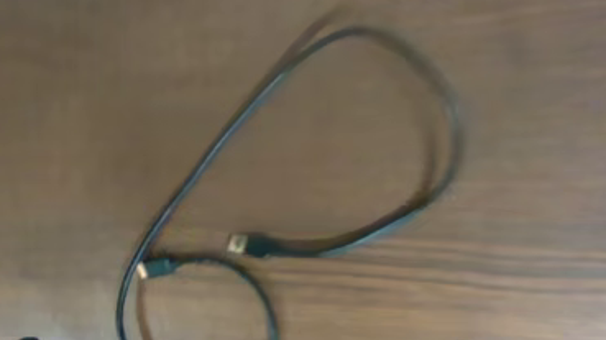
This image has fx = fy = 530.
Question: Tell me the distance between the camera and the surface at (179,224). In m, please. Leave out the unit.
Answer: 0.411

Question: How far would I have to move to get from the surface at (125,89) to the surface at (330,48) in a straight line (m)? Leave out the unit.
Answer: 0.173

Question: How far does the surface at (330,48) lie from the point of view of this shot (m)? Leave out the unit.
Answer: 0.398

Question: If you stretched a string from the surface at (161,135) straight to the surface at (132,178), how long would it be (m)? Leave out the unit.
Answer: 0.043

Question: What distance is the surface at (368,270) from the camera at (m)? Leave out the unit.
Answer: 0.376

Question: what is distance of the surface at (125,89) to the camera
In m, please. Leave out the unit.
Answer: 0.434

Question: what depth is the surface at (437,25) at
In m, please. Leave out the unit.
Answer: 0.382

